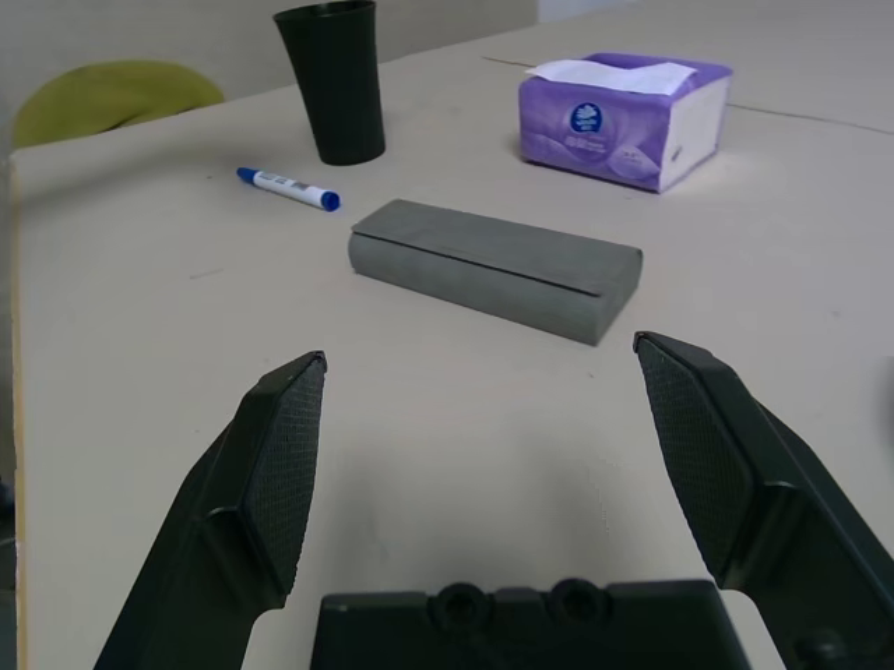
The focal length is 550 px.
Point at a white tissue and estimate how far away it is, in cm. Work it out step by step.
Position in the image: (662, 77)
Edges: (532, 74), (686, 79)
Size in pixels = sqrt((686 - 532)^2 + (79 - 74)^2) = 154 px
Physical size: about 10.6 cm
Depth = focal length * physical size / size in pixels = 550 * 10.6 / 154 = 37.9 cm
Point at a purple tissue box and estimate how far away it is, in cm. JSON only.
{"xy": [644, 140], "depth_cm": 36.5}
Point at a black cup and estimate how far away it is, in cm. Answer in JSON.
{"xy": [330, 38], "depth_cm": 41.5}
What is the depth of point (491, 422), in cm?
23.0
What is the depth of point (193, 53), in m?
1.020
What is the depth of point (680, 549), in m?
0.177
